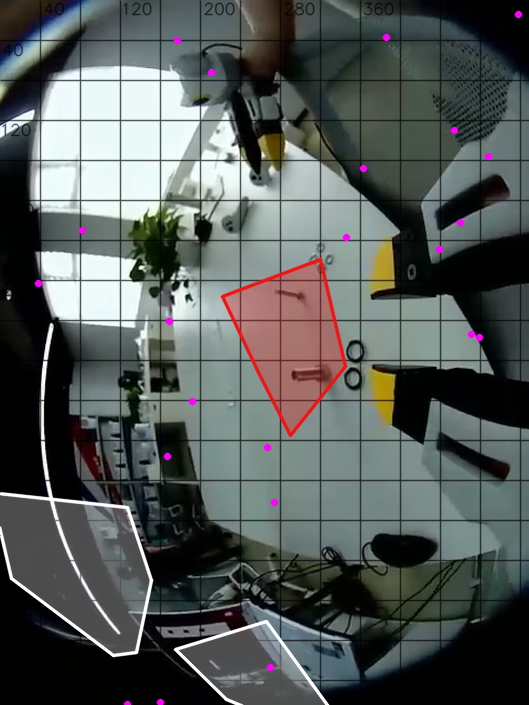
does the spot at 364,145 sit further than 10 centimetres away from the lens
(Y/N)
Y.
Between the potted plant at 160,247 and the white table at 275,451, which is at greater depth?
potted plant
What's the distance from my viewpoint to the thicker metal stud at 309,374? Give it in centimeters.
34.1
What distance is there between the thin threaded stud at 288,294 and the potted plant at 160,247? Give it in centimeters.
74.2
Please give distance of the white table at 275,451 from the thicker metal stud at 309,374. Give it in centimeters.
22.8
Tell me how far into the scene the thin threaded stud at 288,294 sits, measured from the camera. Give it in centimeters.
40.3
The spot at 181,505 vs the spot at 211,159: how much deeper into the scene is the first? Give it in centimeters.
214.1
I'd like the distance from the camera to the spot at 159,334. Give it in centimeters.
323.2
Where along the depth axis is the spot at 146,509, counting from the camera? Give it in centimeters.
336.8
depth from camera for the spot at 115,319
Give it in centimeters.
359.1
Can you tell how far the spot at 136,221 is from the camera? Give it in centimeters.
77.8
